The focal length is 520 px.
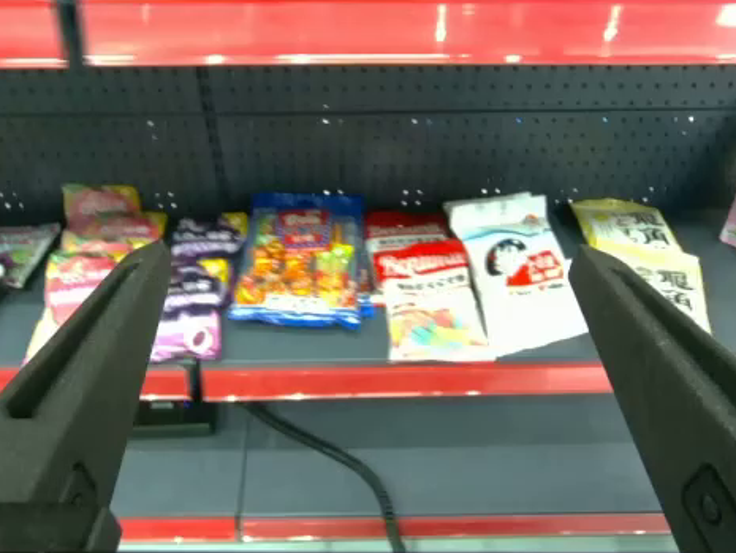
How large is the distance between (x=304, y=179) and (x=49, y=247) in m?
0.393

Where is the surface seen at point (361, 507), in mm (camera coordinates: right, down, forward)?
(-12, 400, 887)

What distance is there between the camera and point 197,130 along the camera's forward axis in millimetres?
702

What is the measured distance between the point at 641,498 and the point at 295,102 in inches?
35.16

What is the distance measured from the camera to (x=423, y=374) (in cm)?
62.7

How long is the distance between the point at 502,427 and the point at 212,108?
0.765m

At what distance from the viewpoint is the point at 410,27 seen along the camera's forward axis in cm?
33.0

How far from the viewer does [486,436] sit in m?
0.991

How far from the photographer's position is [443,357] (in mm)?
627

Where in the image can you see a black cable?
(336,457)

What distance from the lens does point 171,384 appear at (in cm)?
60.0

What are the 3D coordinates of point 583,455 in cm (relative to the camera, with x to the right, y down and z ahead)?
(39.9, 33.4, 98.2)

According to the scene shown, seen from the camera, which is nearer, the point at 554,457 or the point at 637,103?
the point at 637,103

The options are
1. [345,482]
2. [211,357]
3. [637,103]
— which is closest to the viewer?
[211,357]

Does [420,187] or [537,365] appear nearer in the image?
[537,365]

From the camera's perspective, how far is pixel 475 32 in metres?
0.334

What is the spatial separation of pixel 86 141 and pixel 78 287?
21.6 cm

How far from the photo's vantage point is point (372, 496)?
0.897 metres
